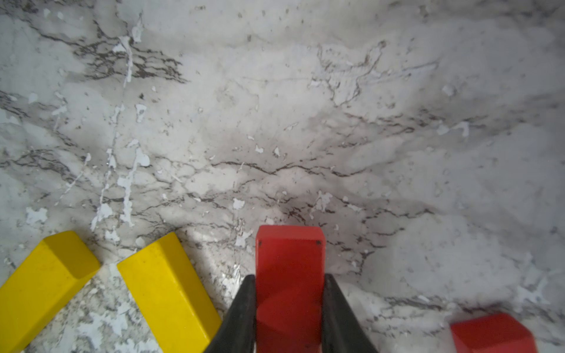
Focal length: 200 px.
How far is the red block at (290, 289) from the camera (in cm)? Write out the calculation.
Actual size ~ 2.7 cm
Edges: (256, 289), (322, 290)
Size in pixels = sqrt((322 - 256)**2 + (290 - 289)**2) = 66 px
Depth = focal length * actual size / size in pixels = 200 * 2.7 / 66 = 8.2 cm
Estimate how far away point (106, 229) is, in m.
0.123
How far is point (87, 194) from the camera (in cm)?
12.2
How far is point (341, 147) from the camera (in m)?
0.108
